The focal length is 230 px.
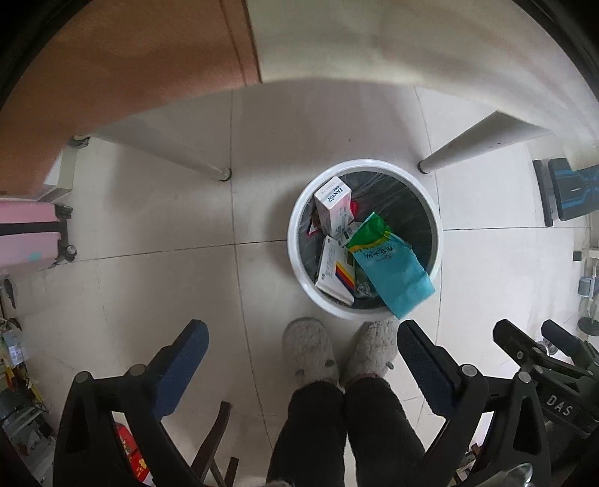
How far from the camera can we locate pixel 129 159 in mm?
606

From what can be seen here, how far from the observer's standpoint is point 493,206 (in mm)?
613

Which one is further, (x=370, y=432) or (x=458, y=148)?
(x=458, y=148)

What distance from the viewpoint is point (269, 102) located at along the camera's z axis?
59.3 cm

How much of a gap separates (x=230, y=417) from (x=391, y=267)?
79.8cm

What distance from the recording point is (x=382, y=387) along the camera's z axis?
45.5 centimetres

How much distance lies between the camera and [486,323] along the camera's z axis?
652mm

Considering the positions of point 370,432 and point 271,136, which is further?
point 271,136

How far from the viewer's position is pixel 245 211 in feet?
2.048

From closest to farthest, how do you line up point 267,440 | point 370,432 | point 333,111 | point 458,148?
point 370,432
point 458,148
point 333,111
point 267,440

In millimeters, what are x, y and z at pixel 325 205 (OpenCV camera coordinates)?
(38, -83, 371)

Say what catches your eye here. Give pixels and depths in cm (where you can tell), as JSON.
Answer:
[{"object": "pink suitcase", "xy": [26, 232]}, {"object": "round white trash bin", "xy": [434, 217], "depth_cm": 33.6}]

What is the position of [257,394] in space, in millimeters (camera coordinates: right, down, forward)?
(-155, 475, 674)

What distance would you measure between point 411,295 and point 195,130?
74.8cm

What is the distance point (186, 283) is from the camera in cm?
63.9

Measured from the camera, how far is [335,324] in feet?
2.134

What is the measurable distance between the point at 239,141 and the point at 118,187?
491 mm

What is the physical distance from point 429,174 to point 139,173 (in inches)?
37.89
